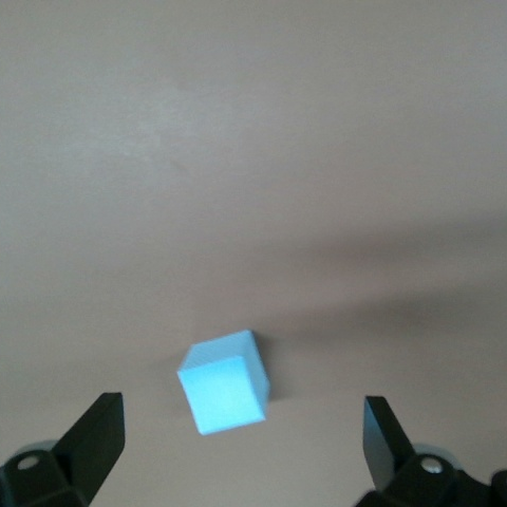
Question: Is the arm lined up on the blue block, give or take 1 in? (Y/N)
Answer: N.

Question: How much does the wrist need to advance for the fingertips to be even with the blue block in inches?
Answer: 6.7 in.

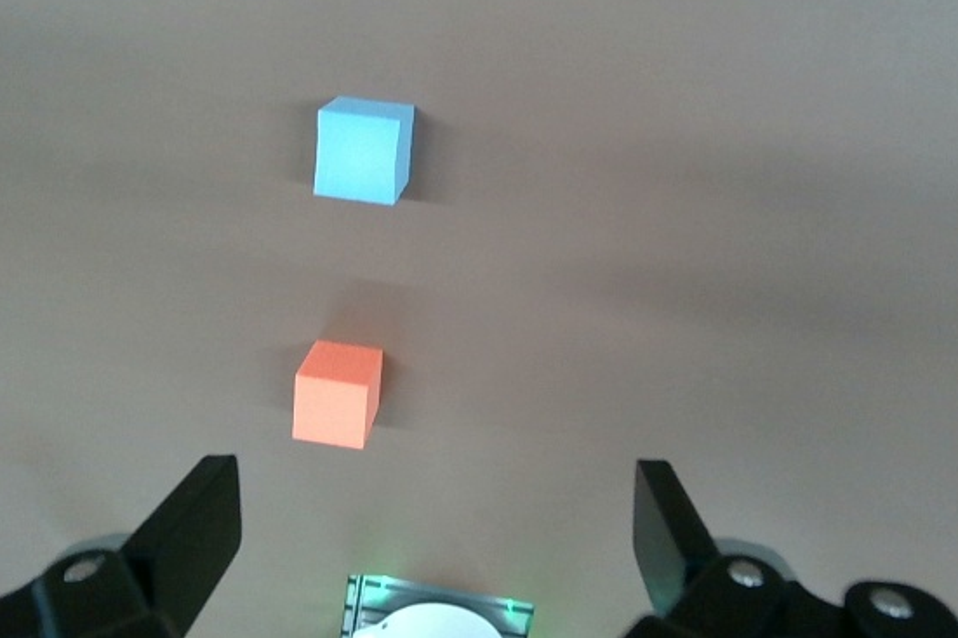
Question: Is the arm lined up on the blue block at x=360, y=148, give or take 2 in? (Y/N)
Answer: N.

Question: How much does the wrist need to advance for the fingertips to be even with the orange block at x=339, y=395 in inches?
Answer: 14.6 in.

